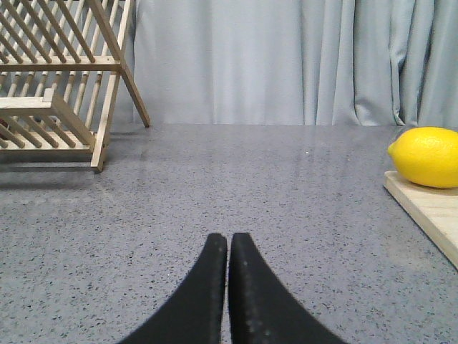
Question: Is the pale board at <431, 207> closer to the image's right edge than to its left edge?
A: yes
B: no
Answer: A

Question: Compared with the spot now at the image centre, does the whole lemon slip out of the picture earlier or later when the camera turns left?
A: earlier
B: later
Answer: A

